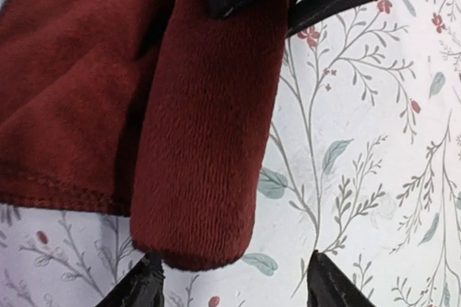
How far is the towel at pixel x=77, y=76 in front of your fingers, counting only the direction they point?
About 0.046 metres along the axis.

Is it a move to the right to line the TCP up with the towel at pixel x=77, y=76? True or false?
False

